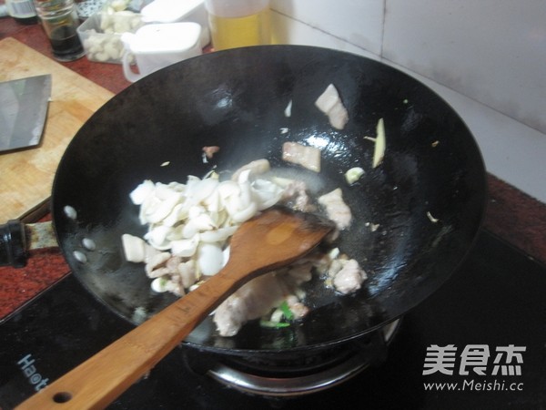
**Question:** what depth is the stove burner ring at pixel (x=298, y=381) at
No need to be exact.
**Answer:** Approx. 535 mm.

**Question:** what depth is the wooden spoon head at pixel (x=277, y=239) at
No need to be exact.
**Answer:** Approx. 554 mm.

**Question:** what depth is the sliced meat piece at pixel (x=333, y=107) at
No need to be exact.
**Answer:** Approx. 647 mm.

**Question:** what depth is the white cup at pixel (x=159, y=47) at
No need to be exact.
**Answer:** Approx. 705 mm.

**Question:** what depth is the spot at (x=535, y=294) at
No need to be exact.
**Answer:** Approx. 567 mm.

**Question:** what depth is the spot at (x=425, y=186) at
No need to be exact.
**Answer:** Approx. 588 mm.

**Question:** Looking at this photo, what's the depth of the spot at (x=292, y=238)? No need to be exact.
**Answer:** Approx. 556 mm.

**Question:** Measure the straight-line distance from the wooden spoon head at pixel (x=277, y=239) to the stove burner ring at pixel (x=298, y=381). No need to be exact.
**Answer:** Approx. 100 mm.

